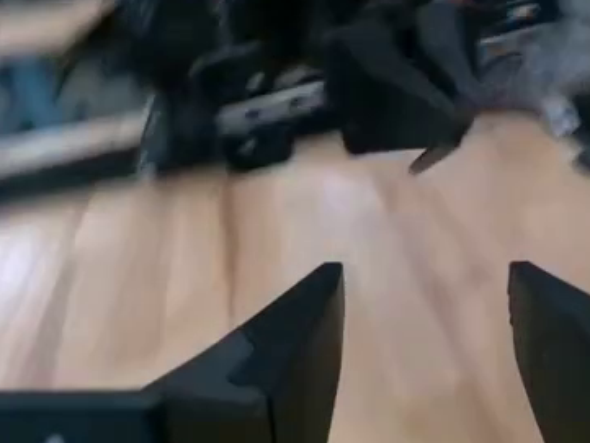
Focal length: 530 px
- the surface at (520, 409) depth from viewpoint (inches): 11
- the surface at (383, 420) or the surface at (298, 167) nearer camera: surface at (383, 420)
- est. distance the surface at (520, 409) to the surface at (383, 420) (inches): 3
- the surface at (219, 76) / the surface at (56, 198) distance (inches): 8
